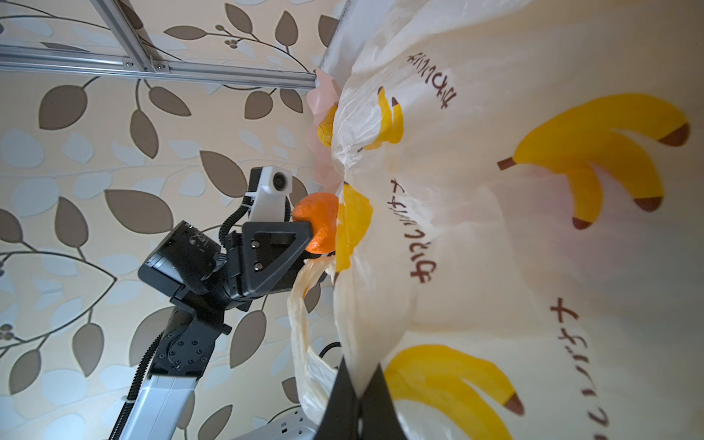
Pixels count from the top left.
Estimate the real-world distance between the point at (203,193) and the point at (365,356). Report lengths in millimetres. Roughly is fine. Just about 768 mm.
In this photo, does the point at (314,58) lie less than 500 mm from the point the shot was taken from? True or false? False.
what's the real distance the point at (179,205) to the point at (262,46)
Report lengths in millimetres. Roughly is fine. It comes to 460 mm.
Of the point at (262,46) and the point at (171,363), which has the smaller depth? The point at (171,363) is the nearer one.
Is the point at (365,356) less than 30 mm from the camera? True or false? False.
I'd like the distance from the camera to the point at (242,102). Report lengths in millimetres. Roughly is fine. It's about 767 mm away.
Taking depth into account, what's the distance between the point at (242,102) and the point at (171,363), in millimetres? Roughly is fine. Best guess: 698 mm.
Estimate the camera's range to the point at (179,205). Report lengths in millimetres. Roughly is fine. 681 mm or so.
